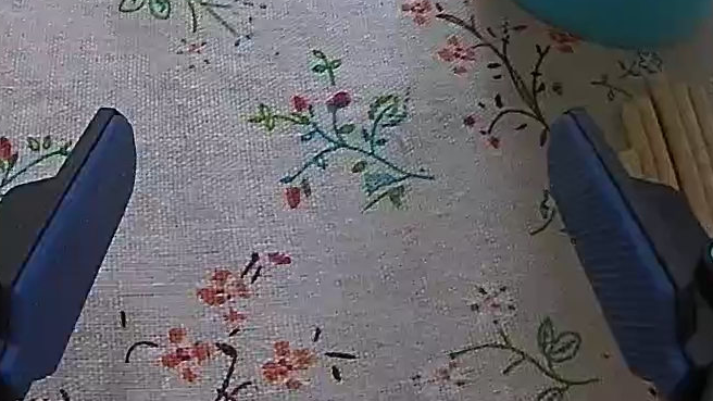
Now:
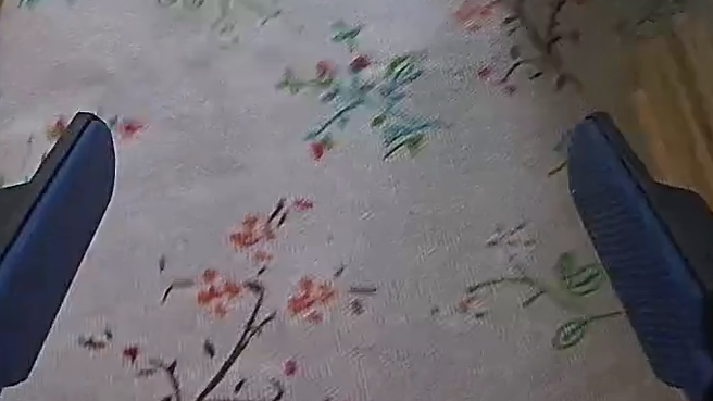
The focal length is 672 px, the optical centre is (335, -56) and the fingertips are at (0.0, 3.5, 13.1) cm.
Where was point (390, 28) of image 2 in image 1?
[372, 63]
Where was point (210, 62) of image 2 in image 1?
[177, 85]
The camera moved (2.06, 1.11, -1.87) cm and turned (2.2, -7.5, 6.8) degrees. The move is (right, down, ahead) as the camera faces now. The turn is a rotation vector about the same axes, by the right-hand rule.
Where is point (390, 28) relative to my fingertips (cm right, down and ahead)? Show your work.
Same point in image 1: (372, 63)
Lens distortion: small
With the camera's turn undone = (372, 63) rotated by (-2.2, 7.5, -6.8) degrees = (478, 81)
Parallax in x = 478 − 390 = 88 px
Pixels from centre = 478 − 335 = 143 px
Depth = (focal length × move right − pixels from centre × move ahead) ÷ parallax = (672 × 2.06 − 143 × (-1.87)) ÷ 88 = (1384.32 − (-267.41)) ÷ 88 = 1651.73 ÷ 88 = 18.8 cm
Right of the camera = (x − centre x) × depth ÷ focal length = (390 − 335) × 18.8 ÷ 672 = 1.5 cm
Down from the camera = (y − centre y) × depth ÷ focal length = (28 − (-56)) × 18.8 ÷ 672 = 2.4 cm
From the fingertips = (right, down, depth) − fingertips = (1.5, 2.4, 18.8) − (0.0, 3.5, 13.1) = (1.5, -1.1, 5.7) cm
Between the fingers? no
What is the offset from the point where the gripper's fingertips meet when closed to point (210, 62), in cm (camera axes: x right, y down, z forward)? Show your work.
Same point in image 1: (177, 85)
Lens distortion: small
With the camera's turn undone = (177, 85) rotated by (-2.2, 7.5, -6.8) degrees = (285, 121)
Parallax in x = 285 − 210 = 75 px
Pixels from centre = 285 − 335 = -50 px
Depth = (focal length × move right − pixels from centre × move ahead) ÷ parallax = (672 × 2.06 − (-50) × (-1.87)) ÷ 75 = (1384.32 − 93.5) ÷ 75 = 1290.82 ÷ 75 = 17.2 cm
Right of the camera = (x − centre x) × depth ÷ focal length = (210 − 335) × 17.2 ÷ 672 = -3.2 cm
Down from the camera = (y − centre y) × depth ÷ focal length = (62 − (-56)) × 17.2 ÷ 672 = 3.0 cm
From the fingertips = (right, down, depth) − fingertips = (-3.2, 3.0, 17.2) − (0.0, 3.5, 13.1) = (-3.2, -0.5, 4.1) cm
Between the fingers? no
